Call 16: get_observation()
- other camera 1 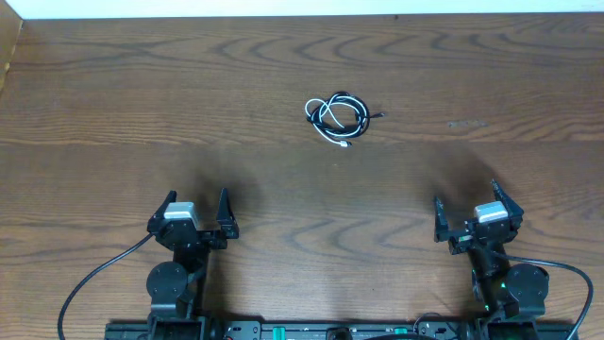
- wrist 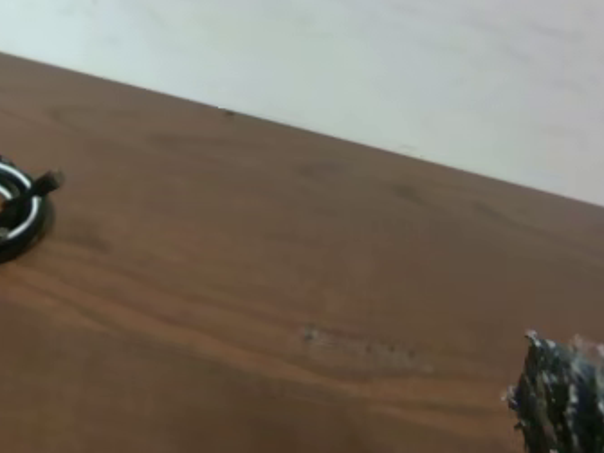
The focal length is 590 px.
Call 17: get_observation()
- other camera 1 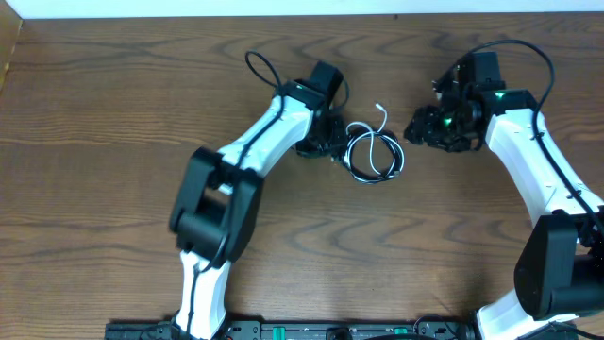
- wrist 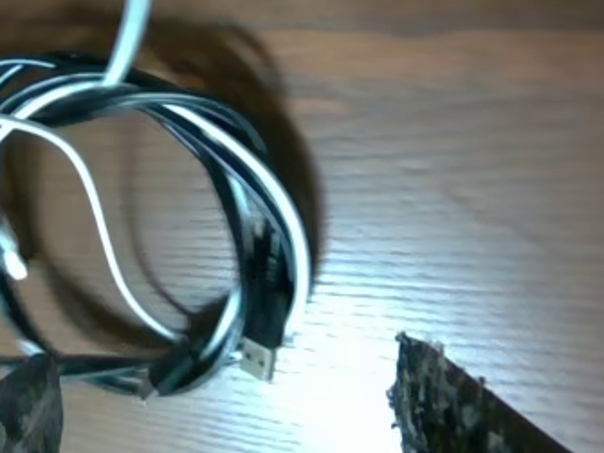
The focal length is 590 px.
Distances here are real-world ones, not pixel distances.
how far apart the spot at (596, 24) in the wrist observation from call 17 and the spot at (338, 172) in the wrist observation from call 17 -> The spot at (596, 24) in the wrist observation from call 17 and the spot at (338, 172) in the wrist observation from call 17 sit about 3.1 inches from each other.
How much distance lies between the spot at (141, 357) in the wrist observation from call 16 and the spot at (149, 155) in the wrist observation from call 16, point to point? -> Measured point to point, the spot at (141, 357) in the wrist observation from call 16 and the spot at (149, 155) in the wrist observation from call 16 are 8.9 inches apart.
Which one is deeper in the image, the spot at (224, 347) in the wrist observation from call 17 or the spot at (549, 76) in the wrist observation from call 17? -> Measured from the camera, the farther of the spot at (549, 76) in the wrist observation from call 17 and the spot at (224, 347) in the wrist observation from call 17 is the spot at (224, 347) in the wrist observation from call 17.
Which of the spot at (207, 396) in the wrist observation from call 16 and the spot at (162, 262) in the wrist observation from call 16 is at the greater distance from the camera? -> Of the two, the spot at (207, 396) in the wrist observation from call 16 and the spot at (162, 262) in the wrist observation from call 16, the farther is the spot at (162, 262) in the wrist observation from call 16.
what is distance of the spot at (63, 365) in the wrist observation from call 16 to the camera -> The depth of the spot at (63, 365) in the wrist observation from call 16 is 11.4 inches.
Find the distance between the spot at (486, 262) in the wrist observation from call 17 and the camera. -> Seen from the camera, the spot at (486, 262) in the wrist observation from call 17 lies at a depth of 7.3 inches.
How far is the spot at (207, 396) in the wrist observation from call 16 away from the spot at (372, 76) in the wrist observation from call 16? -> The segment joining the spot at (207, 396) in the wrist observation from call 16 and the spot at (372, 76) in the wrist observation from call 16 has a length of 15.1 inches.
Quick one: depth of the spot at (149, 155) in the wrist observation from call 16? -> The z-distance from the camera to the spot at (149, 155) in the wrist observation from call 16 is 19.3 inches.
